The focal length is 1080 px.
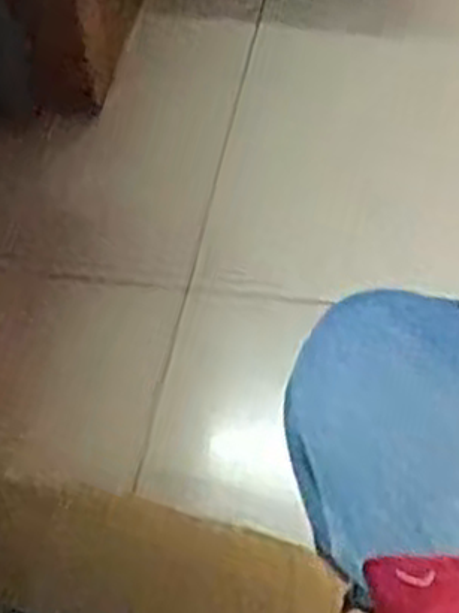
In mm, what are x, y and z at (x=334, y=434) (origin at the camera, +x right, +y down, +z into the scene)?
(48, 58, 505)

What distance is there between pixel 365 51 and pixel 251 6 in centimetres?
18.3

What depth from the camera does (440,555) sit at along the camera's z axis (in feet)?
1.564

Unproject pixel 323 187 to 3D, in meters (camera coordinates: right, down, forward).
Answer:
(0.163, -0.206, 1.865)

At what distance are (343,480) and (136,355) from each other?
2.296 ft

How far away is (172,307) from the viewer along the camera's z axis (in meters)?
1.176

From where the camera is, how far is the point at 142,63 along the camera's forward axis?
4.574ft

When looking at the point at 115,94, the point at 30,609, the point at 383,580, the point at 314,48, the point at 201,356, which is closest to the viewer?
the point at 383,580

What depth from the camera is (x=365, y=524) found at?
1.657 ft

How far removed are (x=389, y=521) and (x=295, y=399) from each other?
0.245 ft

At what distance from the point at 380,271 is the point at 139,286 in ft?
2.947

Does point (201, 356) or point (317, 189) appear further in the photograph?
point (317, 189)

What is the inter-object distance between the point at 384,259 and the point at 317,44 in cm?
53.6

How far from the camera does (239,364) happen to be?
3.876 ft

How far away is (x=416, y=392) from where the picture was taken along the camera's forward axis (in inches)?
19.19

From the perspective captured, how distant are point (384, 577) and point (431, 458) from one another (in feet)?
0.191

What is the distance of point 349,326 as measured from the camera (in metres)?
0.526

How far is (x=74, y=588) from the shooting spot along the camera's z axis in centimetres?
81.9

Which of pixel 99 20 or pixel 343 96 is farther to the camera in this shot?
pixel 343 96

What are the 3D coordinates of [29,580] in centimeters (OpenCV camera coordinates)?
(-14.3, 19.5, 81.8)

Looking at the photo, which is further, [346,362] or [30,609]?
[30,609]

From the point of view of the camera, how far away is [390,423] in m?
0.490

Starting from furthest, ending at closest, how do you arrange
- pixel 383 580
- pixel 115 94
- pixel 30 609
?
1. pixel 115 94
2. pixel 30 609
3. pixel 383 580
